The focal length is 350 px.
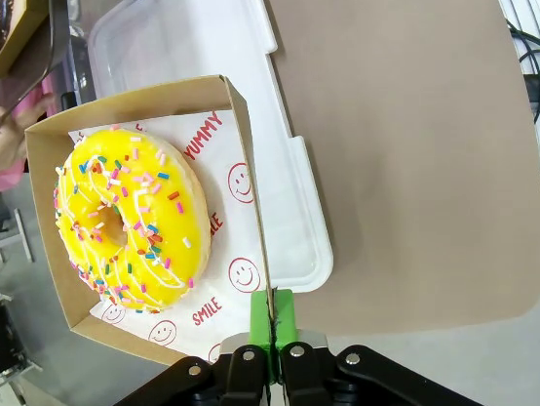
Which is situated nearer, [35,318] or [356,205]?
[356,205]

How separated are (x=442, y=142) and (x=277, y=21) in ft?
0.753

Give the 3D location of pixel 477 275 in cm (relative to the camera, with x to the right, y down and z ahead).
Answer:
(23.5, 8.2, 34.7)

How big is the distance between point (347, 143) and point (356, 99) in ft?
0.165

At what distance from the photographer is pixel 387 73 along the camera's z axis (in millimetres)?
342

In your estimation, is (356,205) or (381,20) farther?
(356,205)

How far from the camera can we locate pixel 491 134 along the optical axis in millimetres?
310

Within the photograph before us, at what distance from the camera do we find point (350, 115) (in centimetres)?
37.0

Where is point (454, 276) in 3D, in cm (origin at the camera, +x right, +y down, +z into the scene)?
(21.1, 8.3, 35.9)

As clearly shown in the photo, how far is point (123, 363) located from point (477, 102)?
2.751 metres

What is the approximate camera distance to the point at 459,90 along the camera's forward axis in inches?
12.35

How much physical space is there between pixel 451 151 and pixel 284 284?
0.826ft

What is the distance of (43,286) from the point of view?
266.8cm

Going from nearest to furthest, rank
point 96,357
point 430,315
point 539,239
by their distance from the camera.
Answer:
point 539,239 → point 430,315 → point 96,357

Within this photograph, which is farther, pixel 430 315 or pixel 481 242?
pixel 430 315

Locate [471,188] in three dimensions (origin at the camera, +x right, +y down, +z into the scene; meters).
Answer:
(0.213, -0.015, 0.331)

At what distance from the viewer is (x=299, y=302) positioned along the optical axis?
1.488 feet

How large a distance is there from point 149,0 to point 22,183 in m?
2.736

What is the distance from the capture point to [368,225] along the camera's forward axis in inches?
15.34

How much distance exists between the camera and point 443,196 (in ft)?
1.139

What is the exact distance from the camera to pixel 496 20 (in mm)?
276

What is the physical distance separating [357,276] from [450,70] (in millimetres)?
257

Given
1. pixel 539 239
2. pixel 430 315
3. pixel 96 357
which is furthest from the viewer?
pixel 96 357
